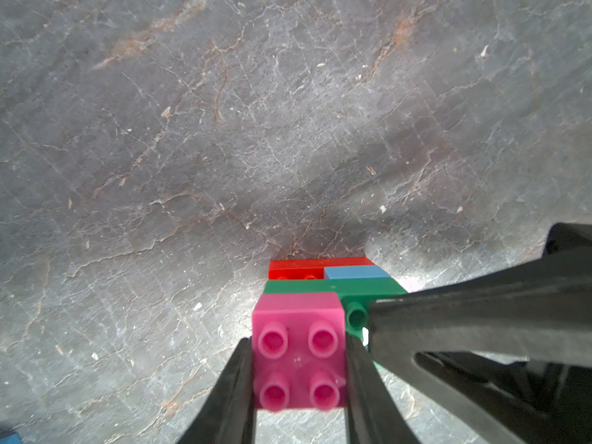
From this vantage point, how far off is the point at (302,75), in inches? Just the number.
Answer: 5.8
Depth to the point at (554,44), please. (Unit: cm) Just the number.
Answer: 15.7
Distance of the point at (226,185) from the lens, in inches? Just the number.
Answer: 6.0
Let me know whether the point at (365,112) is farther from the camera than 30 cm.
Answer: no
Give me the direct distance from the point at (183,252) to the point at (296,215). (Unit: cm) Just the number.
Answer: 7.4
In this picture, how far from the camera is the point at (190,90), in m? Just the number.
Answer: 0.145
